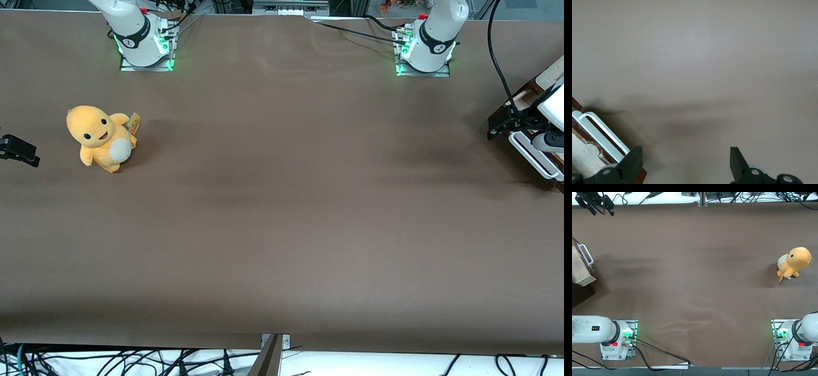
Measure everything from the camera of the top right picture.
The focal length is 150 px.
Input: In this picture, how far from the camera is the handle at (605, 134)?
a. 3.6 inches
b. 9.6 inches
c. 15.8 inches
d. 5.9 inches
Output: c
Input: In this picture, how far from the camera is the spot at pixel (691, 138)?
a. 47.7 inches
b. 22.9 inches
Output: b
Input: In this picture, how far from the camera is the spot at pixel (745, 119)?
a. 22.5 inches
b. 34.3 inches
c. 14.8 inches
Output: a
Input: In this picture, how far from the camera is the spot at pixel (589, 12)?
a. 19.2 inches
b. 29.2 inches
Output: a
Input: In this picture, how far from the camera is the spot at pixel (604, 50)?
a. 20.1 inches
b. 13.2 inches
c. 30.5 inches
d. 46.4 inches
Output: a
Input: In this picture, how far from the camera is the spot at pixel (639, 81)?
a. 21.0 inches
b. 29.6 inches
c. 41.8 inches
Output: a
